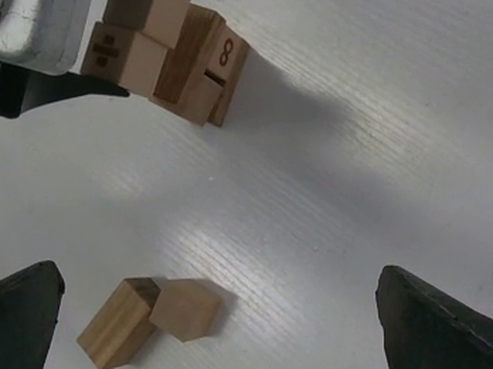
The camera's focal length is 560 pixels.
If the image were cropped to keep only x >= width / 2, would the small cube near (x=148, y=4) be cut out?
Yes.

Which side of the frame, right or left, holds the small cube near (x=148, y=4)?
Left.

